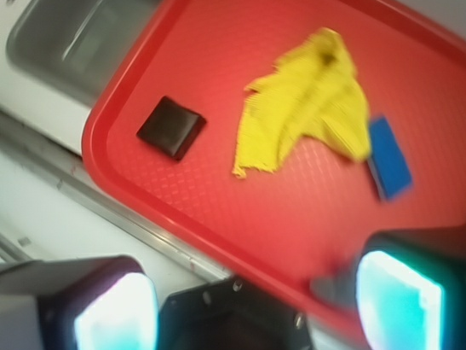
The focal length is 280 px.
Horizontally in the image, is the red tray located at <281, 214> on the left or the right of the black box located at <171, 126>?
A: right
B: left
A
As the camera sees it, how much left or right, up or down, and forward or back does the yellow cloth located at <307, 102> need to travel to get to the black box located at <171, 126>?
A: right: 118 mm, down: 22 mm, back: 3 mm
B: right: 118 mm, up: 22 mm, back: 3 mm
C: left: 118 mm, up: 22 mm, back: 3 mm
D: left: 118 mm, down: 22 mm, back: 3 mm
D
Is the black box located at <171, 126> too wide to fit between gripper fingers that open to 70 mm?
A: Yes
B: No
B
